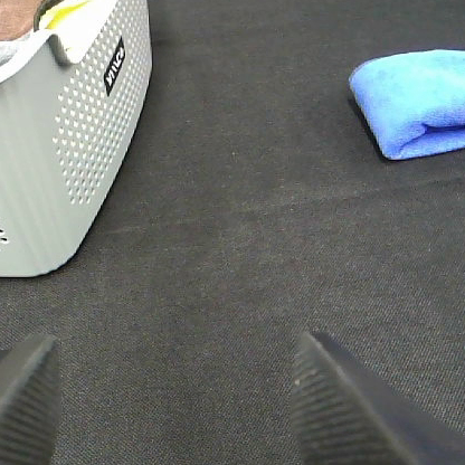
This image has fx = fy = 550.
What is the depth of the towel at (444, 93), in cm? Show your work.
Actual span ≈ 9.6 cm
Edges: (438, 51), (453, 150)
Span in pixels = √((453 − 438)² + (150 − 51)²) = 100 px
Distance = focal length × actual span ÷ span in pixels = 550 × 9.6 ÷ 100 = 52.8 cm
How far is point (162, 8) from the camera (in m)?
0.727
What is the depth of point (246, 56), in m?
0.635
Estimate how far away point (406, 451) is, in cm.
7.4
